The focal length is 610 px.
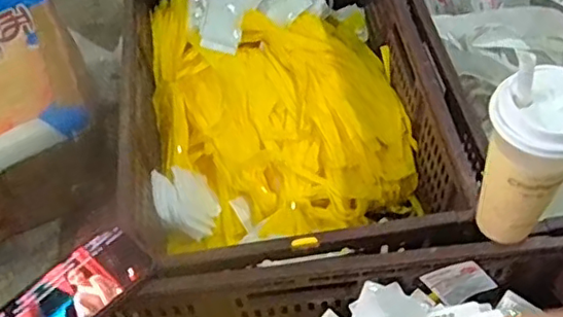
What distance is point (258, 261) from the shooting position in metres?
0.649

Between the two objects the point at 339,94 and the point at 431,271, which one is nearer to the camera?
the point at 431,271

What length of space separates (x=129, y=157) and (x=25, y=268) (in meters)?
0.310

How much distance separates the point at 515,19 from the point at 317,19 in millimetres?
328

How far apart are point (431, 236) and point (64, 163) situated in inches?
20.36

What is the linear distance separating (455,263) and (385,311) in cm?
9.1

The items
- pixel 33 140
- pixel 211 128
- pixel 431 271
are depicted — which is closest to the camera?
pixel 431 271

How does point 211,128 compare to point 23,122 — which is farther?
point 211,128

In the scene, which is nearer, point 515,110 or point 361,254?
point 515,110

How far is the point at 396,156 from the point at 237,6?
386 mm

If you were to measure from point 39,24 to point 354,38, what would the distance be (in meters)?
0.506

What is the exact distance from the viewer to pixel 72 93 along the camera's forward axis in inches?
33.46

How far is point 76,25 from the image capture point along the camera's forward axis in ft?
4.059

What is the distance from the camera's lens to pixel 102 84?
106.6cm

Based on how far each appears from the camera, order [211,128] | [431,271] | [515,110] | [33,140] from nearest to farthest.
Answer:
[515,110] < [431,271] < [33,140] < [211,128]

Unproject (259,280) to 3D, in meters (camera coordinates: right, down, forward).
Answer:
(-0.022, 0.126, 0.635)

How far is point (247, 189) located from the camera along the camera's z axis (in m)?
0.895

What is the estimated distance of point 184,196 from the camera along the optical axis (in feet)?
2.802

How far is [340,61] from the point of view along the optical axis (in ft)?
3.222

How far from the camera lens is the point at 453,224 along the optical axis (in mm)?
651

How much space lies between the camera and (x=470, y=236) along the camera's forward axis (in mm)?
647

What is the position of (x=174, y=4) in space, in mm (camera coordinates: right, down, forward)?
(-182, -262, 1048)

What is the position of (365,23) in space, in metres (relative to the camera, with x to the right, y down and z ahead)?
(0.149, -0.238, 1.076)
